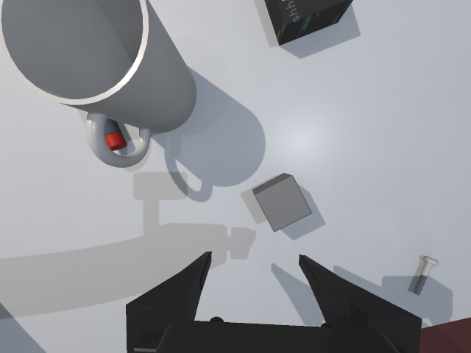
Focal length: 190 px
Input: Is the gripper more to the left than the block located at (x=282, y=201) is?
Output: yes
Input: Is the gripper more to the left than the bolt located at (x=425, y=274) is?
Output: yes
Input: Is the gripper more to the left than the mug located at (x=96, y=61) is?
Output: no
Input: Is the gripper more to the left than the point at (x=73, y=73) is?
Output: no
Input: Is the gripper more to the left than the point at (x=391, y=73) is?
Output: yes
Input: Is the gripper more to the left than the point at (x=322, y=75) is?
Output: yes
